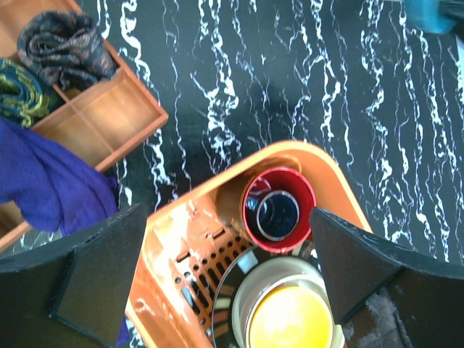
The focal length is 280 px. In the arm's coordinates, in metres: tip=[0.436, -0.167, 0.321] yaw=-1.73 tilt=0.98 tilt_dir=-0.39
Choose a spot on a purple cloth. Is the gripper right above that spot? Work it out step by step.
Purple cloth: pixel (59, 192)
Spot straight below the gripper: (185, 205)
Error right in the image ≈ -0.135 m
Error up in the image ≈ 0.012 m
Image right, in the arm's axes = (cos(yaw), sin(yaw)) = (cos(-1.73), sin(-1.73)) = (-0.159, -0.987)
Image up, in the arm's axes = (-sin(yaw), cos(yaw)) = (0.987, -0.159)
Move = error right * image right + error up * image up = -0.135 * (-0.159, -0.987) + 0.012 * (0.987, -0.159) = (0.033, 0.131) m
New position = tip + move = (0.436, -0.167) + (0.033, 0.131) = (0.469, -0.036) m
Distance to move = sqrt(0.033^2 + 0.131^2) = 0.135 m
Lined up (within 0.02 m)? 0.135 >= 0.02, so no
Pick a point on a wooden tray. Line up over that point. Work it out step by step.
Wooden tray: pixel (102, 121)
Spot straight below the gripper: (185, 205)
Error right in the image ≈ -0.098 m
Error up in the image ≈ 0.117 m
Image right, in the arm's axes = (cos(yaw), sin(yaw)) = (cos(-1.73), sin(-1.73)) = (-0.159, -0.987)
Image up, in the arm's axes = (-sin(yaw), cos(yaw)) = (0.987, -0.159)
Move = error right * image right + error up * image up = -0.098 * (-0.159, -0.987) + 0.117 * (0.987, -0.159) = (0.131, 0.078) m
New position = tip + move = (0.436, -0.167) + (0.131, 0.078) = (0.567, -0.089) m
Distance to move = sqrt(0.131^2 + 0.078^2) = 0.152 m
Lined up before moving (within 0.02 m)? 0.152 >= 0.02, so no
